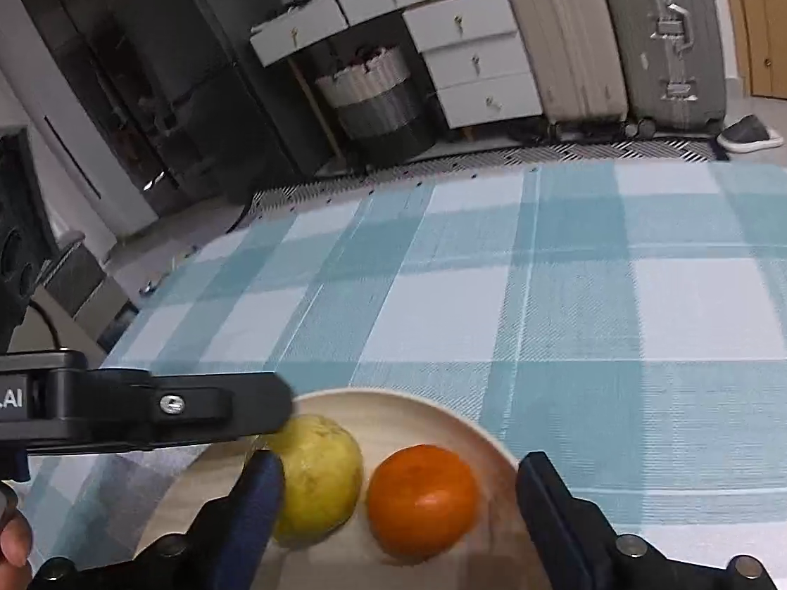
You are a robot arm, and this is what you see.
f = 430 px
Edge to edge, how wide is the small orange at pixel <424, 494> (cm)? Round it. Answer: Approximately 4 cm.
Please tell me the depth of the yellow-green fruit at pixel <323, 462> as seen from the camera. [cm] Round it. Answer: Approximately 15 cm.
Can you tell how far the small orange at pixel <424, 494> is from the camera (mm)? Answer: I'd say 134 mm.
